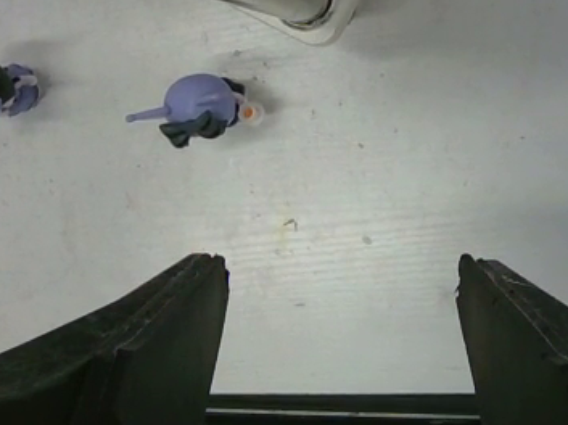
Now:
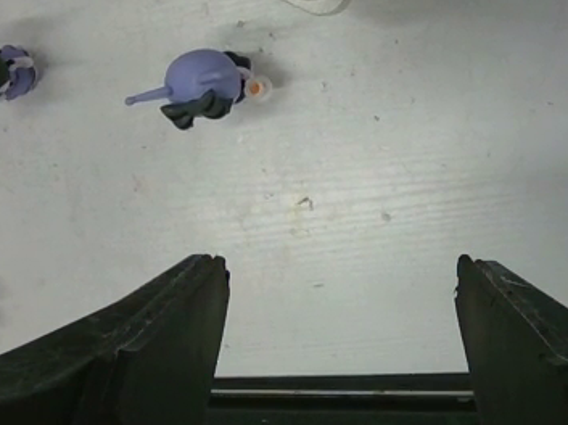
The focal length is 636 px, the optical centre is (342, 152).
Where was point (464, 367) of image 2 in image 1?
[436, 389]
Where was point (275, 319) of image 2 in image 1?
[257, 337]
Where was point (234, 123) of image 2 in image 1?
[225, 146]
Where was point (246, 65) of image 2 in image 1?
[241, 91]
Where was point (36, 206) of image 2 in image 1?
[29, 220]
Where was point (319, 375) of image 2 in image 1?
[296, 394]
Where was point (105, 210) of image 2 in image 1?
[97, 225]
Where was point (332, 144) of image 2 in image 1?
[318, 168]
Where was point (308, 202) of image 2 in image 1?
[293, 223]
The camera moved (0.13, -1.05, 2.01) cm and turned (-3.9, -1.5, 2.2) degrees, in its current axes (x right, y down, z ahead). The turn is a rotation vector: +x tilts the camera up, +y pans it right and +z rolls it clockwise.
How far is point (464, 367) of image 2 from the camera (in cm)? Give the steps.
Same point in image 1: (436, 389)
Lens distortion: small
Corrected for the turn = (436, 389) rotated by (3.9, 1.5, -2.2) degrees = (459, 338)
Disparity in y = 338 − 367 = -29 px
Pixels from centre = 338 − 152 = 186 px
Depth = (focal length × move down − pixels from centre × move ahead) ÷ disparity = (636 × (-1.05) − 186 × 2.01) ÷ (-29) = (-667.8 − 373.86) ÷ (-29) = -1041.66 ÷ (-29) = 35.9 cm
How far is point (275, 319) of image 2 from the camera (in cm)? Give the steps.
Same point in image 1: (257, 337)
Lens distortion: small
Corrected for the turn = (257, 337) rotated by (3.9, 1.5, -2.2) degrees = (281, 293)
Disparity in y = 293 − 319 = -26 px
Pixels from centre = 293 − 152 = 141 px
Depth = (focal length × move down − pixels from centre × move ahead) ÷ disparity = (636 × (-1.05) − 141 × 2.01) ÷ (-26) = (-667.8 − 283.41) ÷ (-26) = -951.21 ÷ (-26) = 36.6 cm
